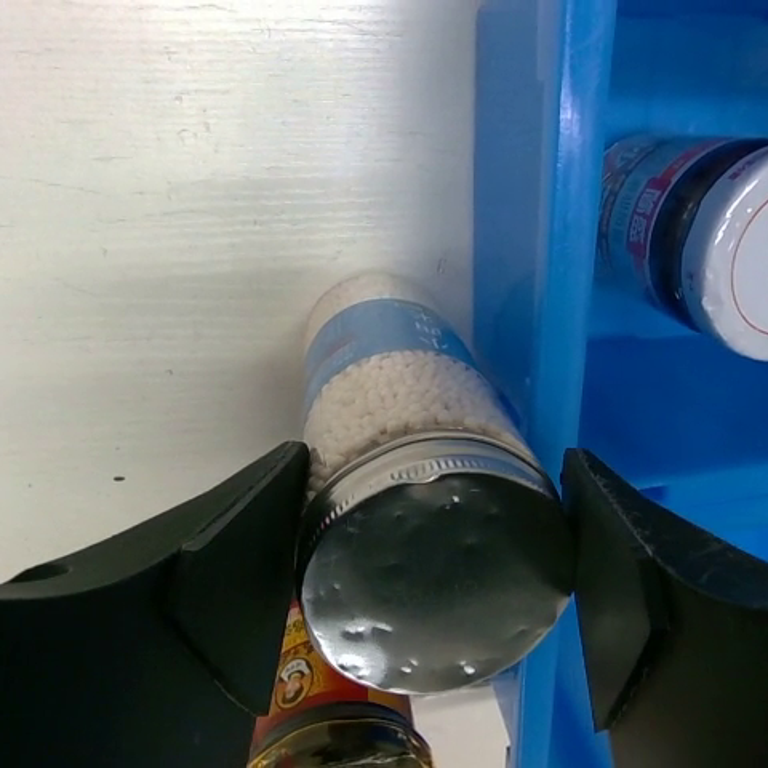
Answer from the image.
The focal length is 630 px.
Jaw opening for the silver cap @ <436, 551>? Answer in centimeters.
5 cm
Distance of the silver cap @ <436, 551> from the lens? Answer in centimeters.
12 cm
